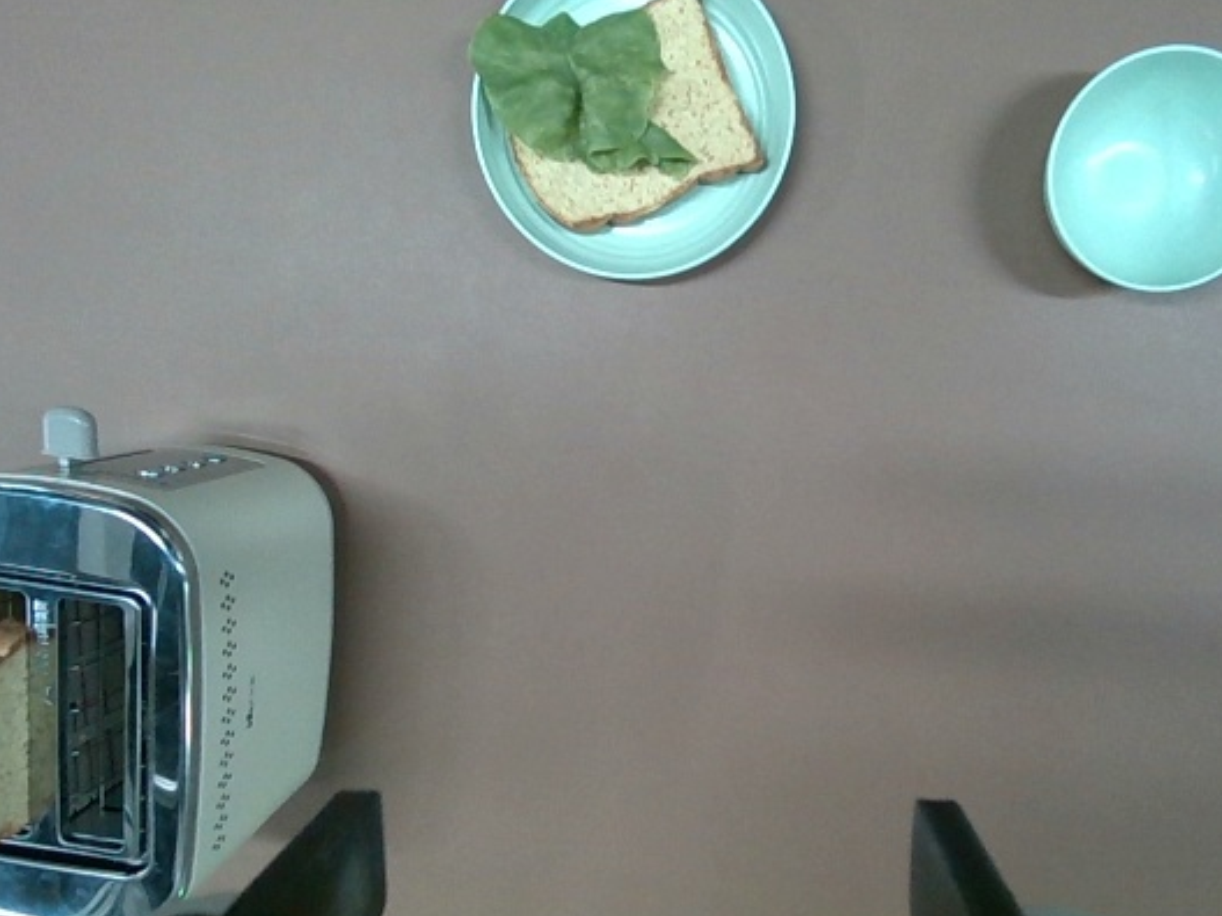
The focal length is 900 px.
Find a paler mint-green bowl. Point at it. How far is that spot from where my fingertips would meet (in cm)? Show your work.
Where the fingertips would meet: pixel (648, 848), depth: about 16.4 cm
Paler mint-green bowl: pixel (1169, 151), depth: about 54.8 cm
Forward = object depth - fingertip depth = 54.8 - 16.4 = 38.4 cm
Right of the fingertips: about 29.6 cm
Down from the fingertips: about -28.2 cm
Total distance = sqrt(forward^2 + right^2 + down^2) = sqrt(38.4^2 + 29.6^2 + (-28.2)^2) = 56.1 cm
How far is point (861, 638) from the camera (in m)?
0.62
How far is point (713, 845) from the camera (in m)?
0.66
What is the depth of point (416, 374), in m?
0.61
